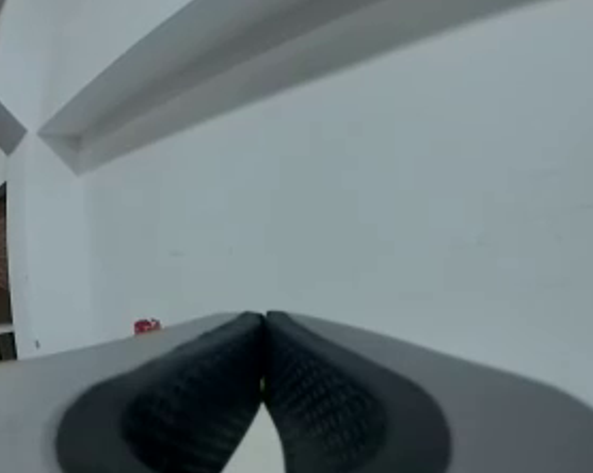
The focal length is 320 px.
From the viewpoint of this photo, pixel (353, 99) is 49.3 centimeters away.
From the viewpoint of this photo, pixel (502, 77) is 37.8 centimeters away.
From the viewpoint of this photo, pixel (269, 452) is 49.0 centimeters away.
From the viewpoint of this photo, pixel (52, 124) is 86.5 centimeters away.
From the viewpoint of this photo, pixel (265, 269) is 62.1 centimeters away.
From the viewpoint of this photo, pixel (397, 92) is 45.6 centimeters away.
